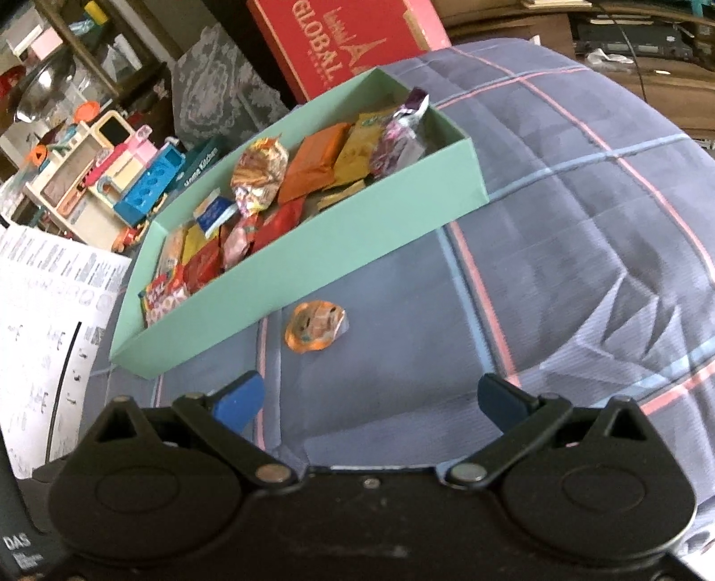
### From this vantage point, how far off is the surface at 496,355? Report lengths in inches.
6.6 in

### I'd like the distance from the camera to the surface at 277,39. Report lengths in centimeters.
52.2 cm

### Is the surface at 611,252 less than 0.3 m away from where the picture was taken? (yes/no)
Yes

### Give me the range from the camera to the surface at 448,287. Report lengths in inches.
8.0 in

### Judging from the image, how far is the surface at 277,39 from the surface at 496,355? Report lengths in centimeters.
71.7 cm

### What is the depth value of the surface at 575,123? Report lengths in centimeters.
22.7 cm

